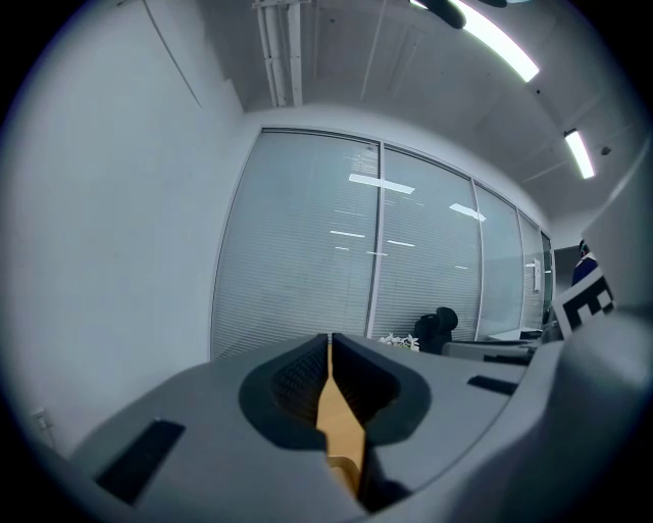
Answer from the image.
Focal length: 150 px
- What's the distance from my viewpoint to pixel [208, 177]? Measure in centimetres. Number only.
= 88.7
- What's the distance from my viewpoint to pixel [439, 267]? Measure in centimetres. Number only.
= 103.0
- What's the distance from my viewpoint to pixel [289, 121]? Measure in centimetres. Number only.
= 100.1
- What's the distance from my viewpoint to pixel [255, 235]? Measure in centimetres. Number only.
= 94.5
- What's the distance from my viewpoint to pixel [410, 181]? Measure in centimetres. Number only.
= 106.5
